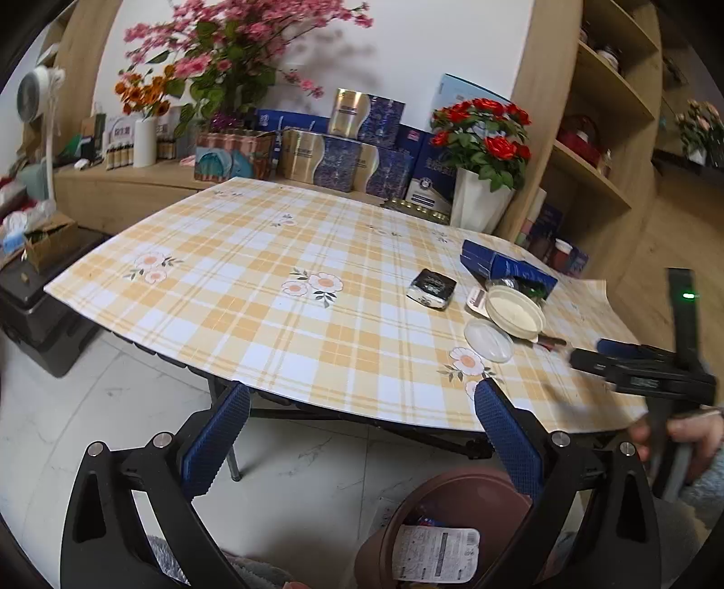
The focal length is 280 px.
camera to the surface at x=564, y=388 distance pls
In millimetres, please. 256 millimetres
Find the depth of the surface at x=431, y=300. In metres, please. 0.315 metres
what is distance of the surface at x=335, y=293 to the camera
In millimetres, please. 296 millimetres
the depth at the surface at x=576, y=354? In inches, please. 7.6 inches
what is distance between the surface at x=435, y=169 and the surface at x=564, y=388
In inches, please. 31.6 inches
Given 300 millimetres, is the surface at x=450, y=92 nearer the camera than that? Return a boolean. false
